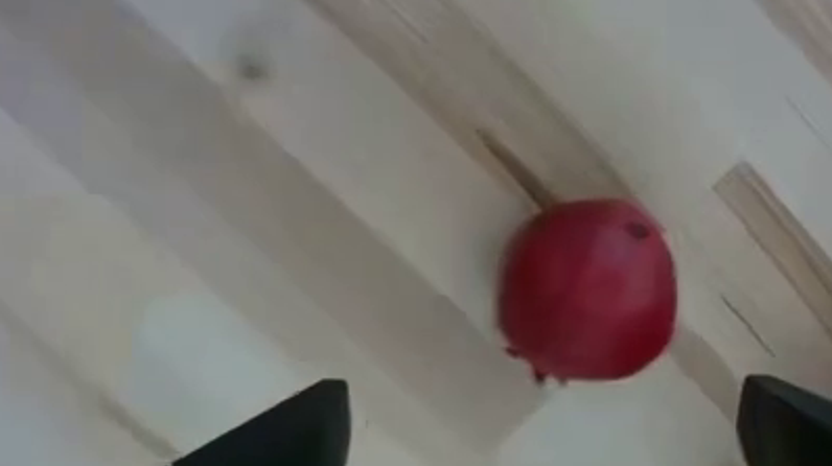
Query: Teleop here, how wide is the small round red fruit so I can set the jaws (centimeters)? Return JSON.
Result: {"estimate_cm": 4.5}
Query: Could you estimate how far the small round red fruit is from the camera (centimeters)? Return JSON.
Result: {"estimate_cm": 16.5}
